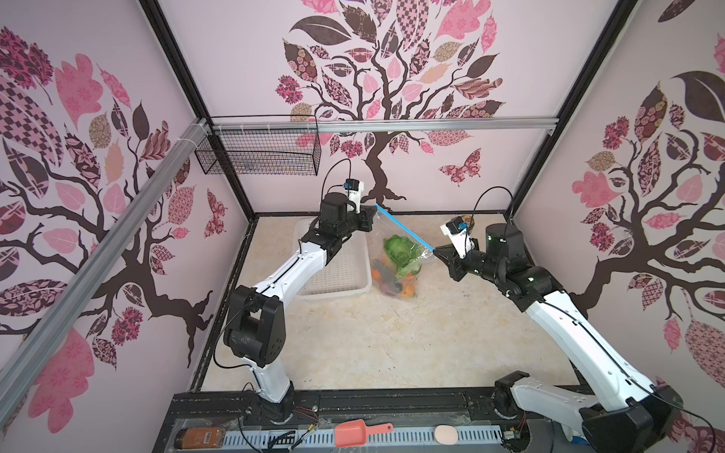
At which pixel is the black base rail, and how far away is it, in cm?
(481, 408), 74.8 cm
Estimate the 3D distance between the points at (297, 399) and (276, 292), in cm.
44.7
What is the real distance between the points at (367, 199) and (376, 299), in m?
0.47
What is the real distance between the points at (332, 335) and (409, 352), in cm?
25.3
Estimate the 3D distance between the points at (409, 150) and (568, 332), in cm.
80.5
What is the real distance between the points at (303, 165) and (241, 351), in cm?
57.5
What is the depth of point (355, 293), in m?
0.87
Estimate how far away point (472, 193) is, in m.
1.20
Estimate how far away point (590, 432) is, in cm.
43.9
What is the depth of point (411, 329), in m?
0.91
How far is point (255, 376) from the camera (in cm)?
55.4
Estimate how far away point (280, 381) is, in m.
0.62
